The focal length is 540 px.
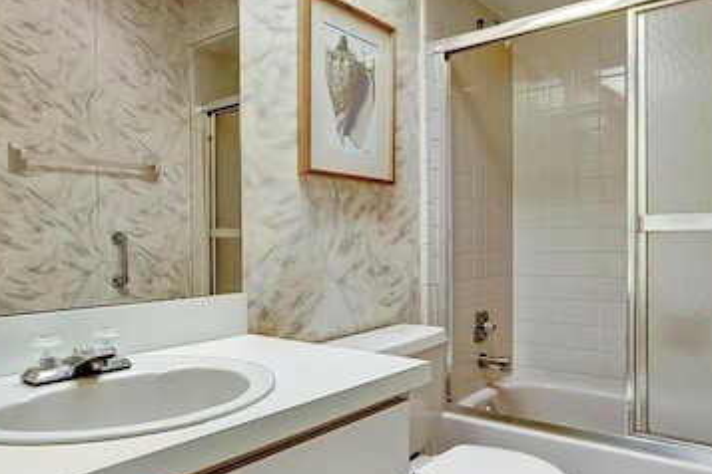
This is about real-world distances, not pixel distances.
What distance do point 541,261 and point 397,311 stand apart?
99 cm

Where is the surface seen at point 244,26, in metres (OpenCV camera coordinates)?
(-0.30, -0.56, 1.47)

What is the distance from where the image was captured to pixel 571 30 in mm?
2555

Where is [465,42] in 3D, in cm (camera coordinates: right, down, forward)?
(42, -75, 212)

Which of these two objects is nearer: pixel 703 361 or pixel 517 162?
pixel 703 361

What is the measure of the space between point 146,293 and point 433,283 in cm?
123

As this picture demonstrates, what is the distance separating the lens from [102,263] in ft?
3.86

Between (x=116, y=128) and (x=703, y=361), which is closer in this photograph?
(x=116, y=128)

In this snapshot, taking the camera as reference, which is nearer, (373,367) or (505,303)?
(373,367)

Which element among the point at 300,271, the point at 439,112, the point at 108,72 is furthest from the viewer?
the point at 439,112

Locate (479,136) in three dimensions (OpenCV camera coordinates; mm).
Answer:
(561, -453, 2470)

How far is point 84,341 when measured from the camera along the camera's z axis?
111 cm

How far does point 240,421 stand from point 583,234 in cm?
221

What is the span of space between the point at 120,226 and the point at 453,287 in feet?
4.57

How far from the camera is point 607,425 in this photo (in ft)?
7.55

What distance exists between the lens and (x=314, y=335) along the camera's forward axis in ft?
5.44

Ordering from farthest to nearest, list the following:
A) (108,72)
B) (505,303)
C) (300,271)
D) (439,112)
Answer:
(505,303) → (439,112) → (300,271) → (108,72)

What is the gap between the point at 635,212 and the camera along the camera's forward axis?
1.74m

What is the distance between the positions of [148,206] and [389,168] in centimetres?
93

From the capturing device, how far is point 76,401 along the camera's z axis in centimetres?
94

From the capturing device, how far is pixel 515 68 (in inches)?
108

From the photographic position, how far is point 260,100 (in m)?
1.51

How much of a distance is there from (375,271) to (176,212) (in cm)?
81
